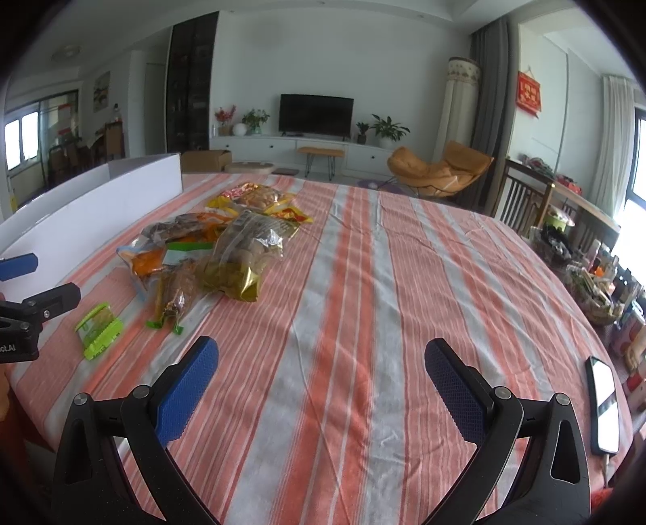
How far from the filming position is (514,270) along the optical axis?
1.209ft

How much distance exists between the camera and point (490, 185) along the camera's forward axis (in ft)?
7.253

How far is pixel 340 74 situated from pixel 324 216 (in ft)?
10.431

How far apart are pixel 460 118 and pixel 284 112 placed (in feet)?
7.444

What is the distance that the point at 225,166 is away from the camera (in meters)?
3.071

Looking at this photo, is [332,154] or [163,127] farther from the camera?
[163,127]

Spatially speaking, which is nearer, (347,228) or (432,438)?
(432,438)

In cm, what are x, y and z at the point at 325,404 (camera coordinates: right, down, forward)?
(0.3, 10.5, 17.1)

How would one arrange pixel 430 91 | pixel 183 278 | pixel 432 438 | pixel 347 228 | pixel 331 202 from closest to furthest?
pixel 432 438 → pixel 183 278 → pixel 347 228 → pixel 331 202 → pixel 430 91

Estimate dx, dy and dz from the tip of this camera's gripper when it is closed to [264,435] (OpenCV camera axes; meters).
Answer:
(-0.042, 0.083, 0.016)

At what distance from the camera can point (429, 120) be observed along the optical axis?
8.673ft

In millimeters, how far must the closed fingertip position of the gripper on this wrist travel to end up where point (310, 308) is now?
135

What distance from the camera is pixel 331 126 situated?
2927mm

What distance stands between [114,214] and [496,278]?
0.699 metres

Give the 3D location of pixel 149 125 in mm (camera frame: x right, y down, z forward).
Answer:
(-3276, -2690, 3358)

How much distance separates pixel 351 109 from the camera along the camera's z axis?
275.7 cm

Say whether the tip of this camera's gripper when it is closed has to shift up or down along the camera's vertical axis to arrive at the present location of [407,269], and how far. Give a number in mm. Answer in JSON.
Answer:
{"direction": "up", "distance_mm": 33}

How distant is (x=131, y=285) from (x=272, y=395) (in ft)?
0.854

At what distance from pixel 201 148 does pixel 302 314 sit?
4.023 meters

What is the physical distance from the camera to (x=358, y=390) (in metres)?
0.184

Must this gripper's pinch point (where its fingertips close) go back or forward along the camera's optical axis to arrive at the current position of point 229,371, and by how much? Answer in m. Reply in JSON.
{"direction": "forward", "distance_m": 0.060}

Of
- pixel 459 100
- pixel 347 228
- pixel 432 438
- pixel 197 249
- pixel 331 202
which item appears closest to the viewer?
pixel 432 438

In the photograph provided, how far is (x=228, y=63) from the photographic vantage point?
8.388 feet

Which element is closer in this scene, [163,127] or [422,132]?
[422,132]

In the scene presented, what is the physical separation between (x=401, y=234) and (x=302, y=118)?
3169mm

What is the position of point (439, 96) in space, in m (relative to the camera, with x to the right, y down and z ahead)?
(1.536, -2.219, 2.439)

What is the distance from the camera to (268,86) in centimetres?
274.3
